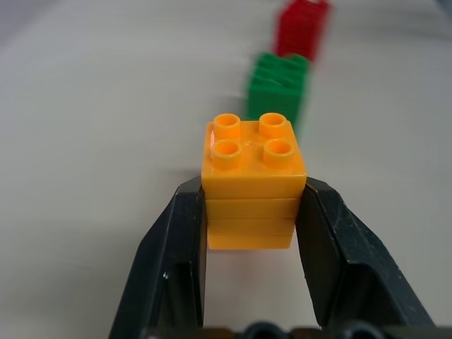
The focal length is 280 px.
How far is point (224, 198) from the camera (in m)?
0.089
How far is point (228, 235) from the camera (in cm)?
10.1
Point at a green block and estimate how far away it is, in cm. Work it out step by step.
Location: (277, 86)
Edge pixels: (249, 83), (304, 93)
Apparent size = √((304 - 249)² + (93 - 83)²) = 56 px
Actual size ≈ 2.7 cm
Distance = focal length × actual size / apparent size = 280 × 2.7 / 56 = 13.5 cm
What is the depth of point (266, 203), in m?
0.090
